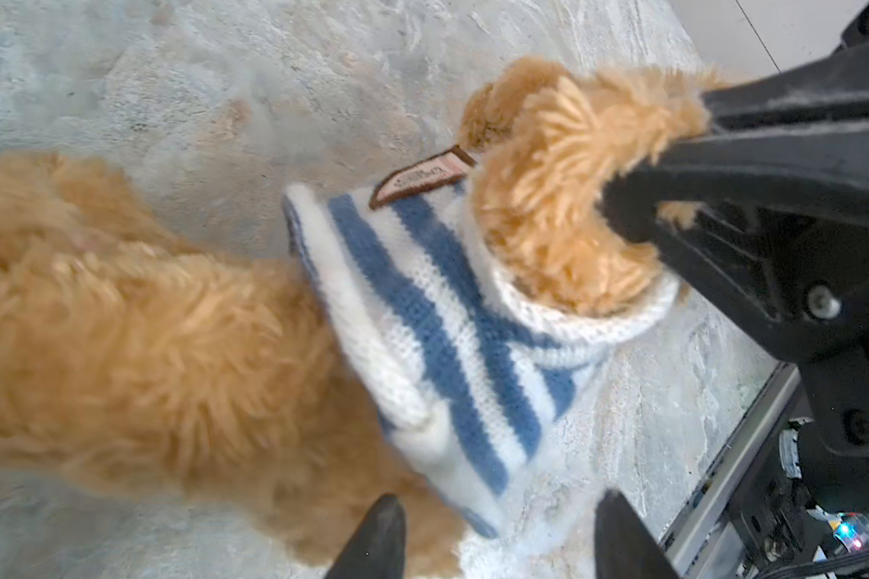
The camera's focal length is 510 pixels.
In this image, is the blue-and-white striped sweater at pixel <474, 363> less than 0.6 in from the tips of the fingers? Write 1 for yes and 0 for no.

0

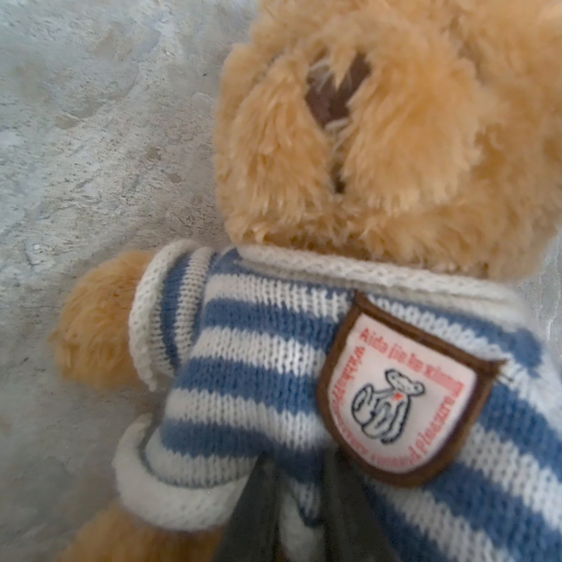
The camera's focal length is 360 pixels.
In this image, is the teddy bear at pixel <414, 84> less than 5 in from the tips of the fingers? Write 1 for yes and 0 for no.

1

